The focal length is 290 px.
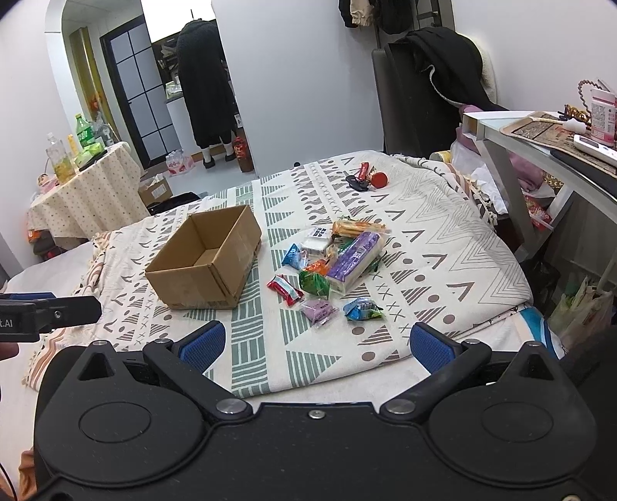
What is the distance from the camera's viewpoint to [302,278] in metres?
0.439

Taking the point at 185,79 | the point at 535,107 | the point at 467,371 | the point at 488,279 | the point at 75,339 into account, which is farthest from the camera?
the point at 185,79

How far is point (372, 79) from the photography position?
154.8 centimetres

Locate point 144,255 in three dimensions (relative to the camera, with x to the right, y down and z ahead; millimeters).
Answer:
(-472, 4, 693)

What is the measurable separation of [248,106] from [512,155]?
4.827 ft

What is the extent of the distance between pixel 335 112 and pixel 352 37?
51.0 centimetres

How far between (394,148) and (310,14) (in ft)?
3.726

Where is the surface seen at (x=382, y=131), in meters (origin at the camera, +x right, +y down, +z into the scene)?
(0.448, -0.826, 1.786)

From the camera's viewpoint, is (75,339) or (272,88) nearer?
(75,339)

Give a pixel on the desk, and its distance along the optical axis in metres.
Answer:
(513,142), 0.314 metres

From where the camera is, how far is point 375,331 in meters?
0.383

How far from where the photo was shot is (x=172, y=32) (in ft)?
6.473

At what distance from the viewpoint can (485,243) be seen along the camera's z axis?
1.455 ft

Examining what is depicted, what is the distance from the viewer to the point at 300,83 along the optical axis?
1.508m

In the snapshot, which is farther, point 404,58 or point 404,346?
point 404,58

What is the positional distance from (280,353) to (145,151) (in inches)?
141.07

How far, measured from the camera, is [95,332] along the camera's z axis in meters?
0.473

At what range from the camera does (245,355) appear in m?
0.392
